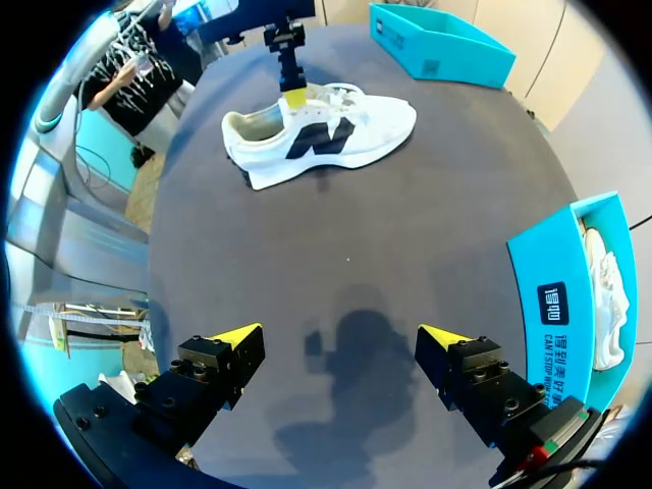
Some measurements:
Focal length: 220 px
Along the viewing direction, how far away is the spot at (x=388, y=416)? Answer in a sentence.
I'd estimate 8.6 in.
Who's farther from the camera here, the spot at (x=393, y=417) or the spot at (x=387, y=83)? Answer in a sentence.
The spot at (x=387, y=83) is more distant.
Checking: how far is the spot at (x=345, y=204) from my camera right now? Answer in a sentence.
The depth is 11.5 in.
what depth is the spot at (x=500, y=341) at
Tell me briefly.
Approximately 8.8 in.
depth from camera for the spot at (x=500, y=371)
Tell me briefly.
About 1.9 in.
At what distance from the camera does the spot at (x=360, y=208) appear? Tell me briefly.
Somewhere near 11.4 in.
